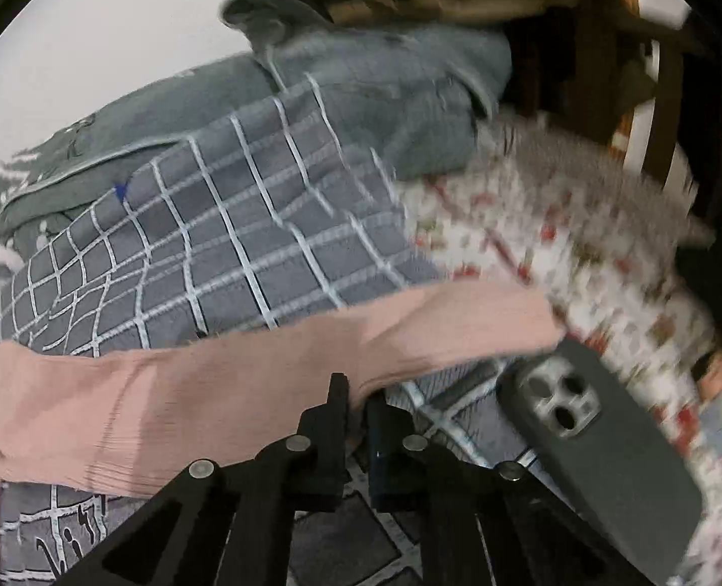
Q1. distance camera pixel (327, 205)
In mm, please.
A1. ~257mm

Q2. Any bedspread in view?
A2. yes

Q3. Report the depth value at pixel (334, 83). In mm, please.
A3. ~254mm

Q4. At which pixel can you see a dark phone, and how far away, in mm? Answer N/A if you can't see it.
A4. (602, 445), 94mm

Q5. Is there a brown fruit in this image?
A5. no

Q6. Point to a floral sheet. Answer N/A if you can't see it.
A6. (577, 263)

